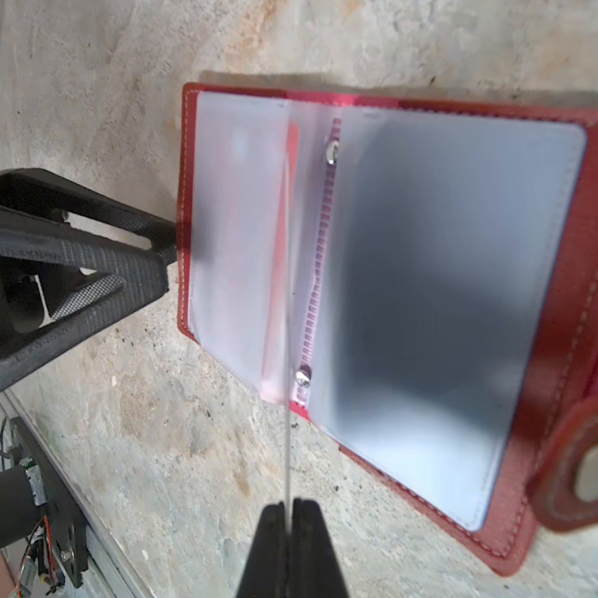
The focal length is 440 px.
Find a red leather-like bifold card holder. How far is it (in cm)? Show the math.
Position in the image: (406, 243)
Opposite edges: (429, 517), (455, 102)
Span in pixels = √((455 − 429)² + (517 − 102)²) = 416 px
Physical span ≈ 10.5 cm
Depth = focal length × physical span / span in pixels = 440 × 10.5 / 416 = 11.1 cm
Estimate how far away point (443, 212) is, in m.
0.11
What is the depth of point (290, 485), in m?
0.18
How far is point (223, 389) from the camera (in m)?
0.20
